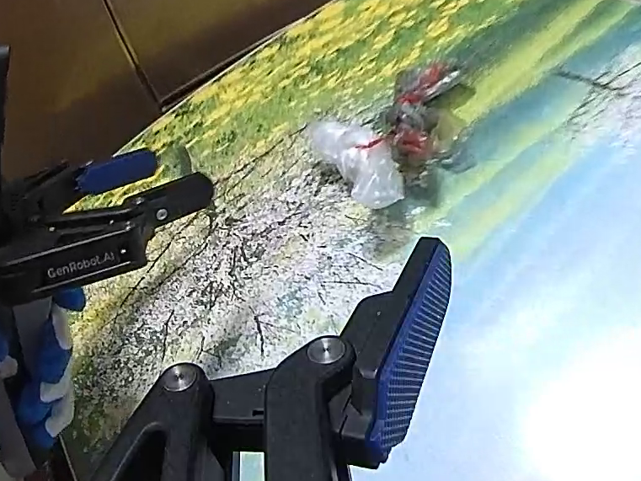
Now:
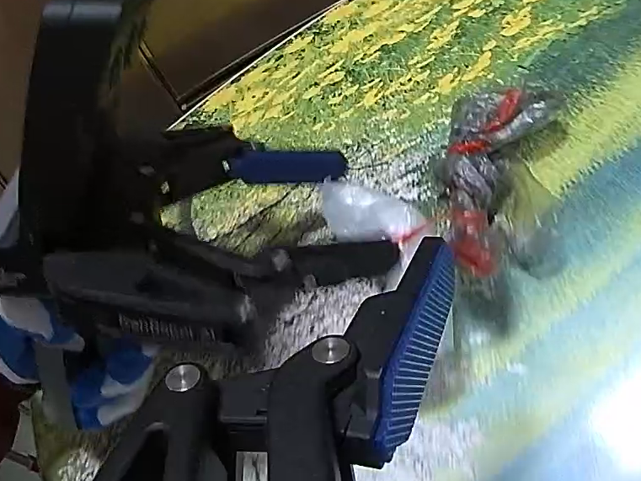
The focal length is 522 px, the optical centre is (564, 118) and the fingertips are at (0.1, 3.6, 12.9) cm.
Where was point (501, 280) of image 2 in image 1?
[432, 176]
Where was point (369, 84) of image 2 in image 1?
[330, 73]
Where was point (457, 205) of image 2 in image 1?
[401, 133]
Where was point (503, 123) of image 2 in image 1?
[431, 84]
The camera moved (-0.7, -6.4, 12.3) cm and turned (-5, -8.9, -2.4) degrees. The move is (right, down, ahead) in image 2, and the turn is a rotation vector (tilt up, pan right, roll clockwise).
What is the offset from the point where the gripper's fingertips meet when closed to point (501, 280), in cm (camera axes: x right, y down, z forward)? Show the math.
Match in image 1: (432, 176)
Lens distortion: small
Corrected for the turn = (432, 176) rotated by (5, 8.9, 2.4) degrees = (515, 125)
Parallax in y = 125 - 280 = -155 px
Pixels from centre = 125 - 118 = 7 px
Depth = (focal length * move down - pixels from centre * move ahead) / parallax = (522 * (-6.4) - 7 * 12.3) / (-155) = (-3340.8 - 86.1) / (-155) = -3426.9 / (-155) = 22.1 cm
Right of the camera: about -2.8 cm
Down from the camera: about 7.2 cm
Offset = (right, down, depth) - fingertips = (-2.8, 7.2, 22.1) - (0.1, 3.6, 12.9) = (-2.9, 3.6, 9.2) cm
Would closing now pinch that exact spot? no
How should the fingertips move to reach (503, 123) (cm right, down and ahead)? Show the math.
Match in image 1: (431, 84)
Lens distortion: small
Corrected for the turn = (431, 84) rotated by (5, 8.9, 2.4) degrees = (516, 36)
Parallax in y = 36 - 123 = -87 px
Pixels from centre = 36 - 118 = -82 px
Depth = (focal length * move down - pixels from centre * move ahead) / parallax = (522 * (-6.4) - (-82) * 12.3) / (-87) = (-3340.8 - (-1008.6)) / (-87) = -2332.2 / (-87) = 26.8 cm
Right of the camera = (x - centre x) * depth / focal length = (503 - 564) * 26.8 / 522 = -3.1 cm
Down from the camera = (y - centre y) * depth / focal length = (123 - 118) * 26.8 / 522 = 0.3 cm
Offset = (right, down, depth) - fingertips = (-3.1, 0.3, 26.8) - (0.1, 3.6, 12.9) = (-3.2, -3.3, 13.9) cm
Would closing now pinch that exact spot? no
